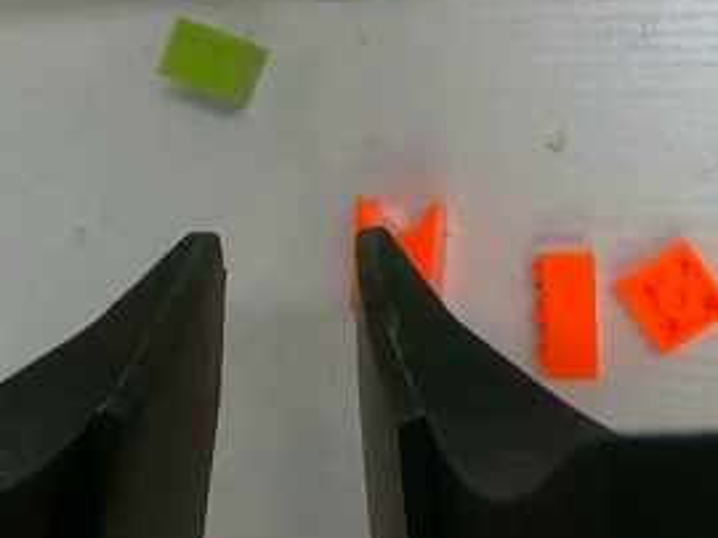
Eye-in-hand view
To slide the small orange-red plastic brick located at (676, 296) until it touches the lime-green brick located at (216, 62), which way, right or left, must the small orange-red plastic brick located at (676, 296) be pushed as seen in the image?
Answer: left
To put the lime-green brick located at (216, 62) dead centre, is aiming the camera a bit more to the right the correct fix?
Answer: no
If the small orange-red plastic brick located at (676, 296) swapped spots with whatever lies at the centre of the frame, would the small orange-red plastic brick located at (676, 296) head right or left?
Answer: left
Once the picture is rotated 180 degrees, which would have the smaller top-origin y pixel value, the small orange-red plastic brick located at (676, 296) or the lime-green brick located at (216, 62)?
Answer: the small orange-red plastic brick
If the photo were flipped upside down, which of the small orange-red plastic brick located at (676, 296) or the lime-green brick located at (216, 62) would end up nearer the top edge?
Answer: the small orange-red plastic brick
